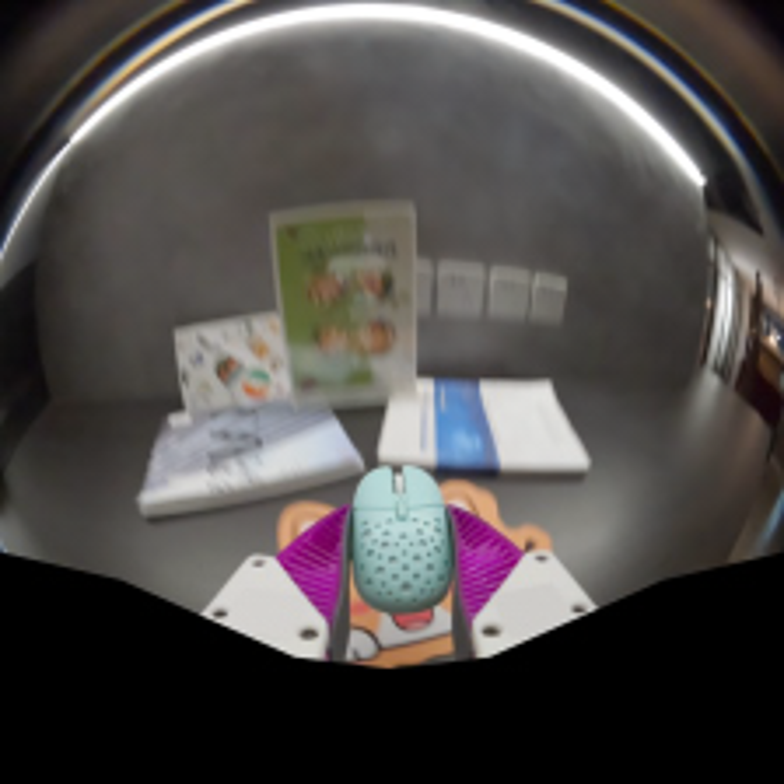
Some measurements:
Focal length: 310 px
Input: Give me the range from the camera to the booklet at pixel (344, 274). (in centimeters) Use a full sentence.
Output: From the viewpoint of this photo, the booklet at pixel (344, 274) is 42.5 cm away.
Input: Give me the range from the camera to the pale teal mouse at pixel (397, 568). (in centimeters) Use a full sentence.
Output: From the viewpoint of this photo, the pale teal mouse at pixel (397, 568) is 10.7 cm away.
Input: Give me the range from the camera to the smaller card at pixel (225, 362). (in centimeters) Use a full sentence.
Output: From the viewpoint of this photo, the smaller card at pixel (225, 362) is 48.2 cm away.
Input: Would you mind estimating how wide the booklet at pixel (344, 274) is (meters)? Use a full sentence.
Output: The span of the booklet at pixel (344, 274) from edge to edge is 0.204 m.
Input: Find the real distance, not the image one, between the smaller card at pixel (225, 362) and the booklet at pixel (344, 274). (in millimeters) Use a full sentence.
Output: distance from the smaller card at pixel (225, 362) to the booklet at pixel (344, 274) is roughly 260 mm
